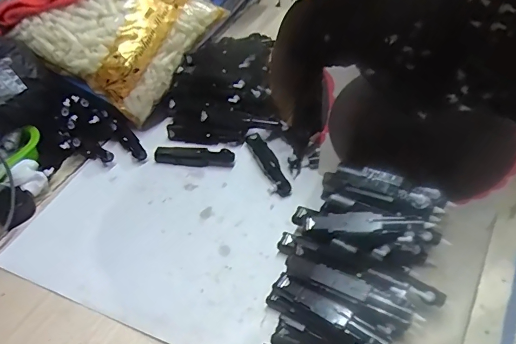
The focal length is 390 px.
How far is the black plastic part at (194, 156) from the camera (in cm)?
58.5
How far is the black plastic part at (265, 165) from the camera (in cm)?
55.2
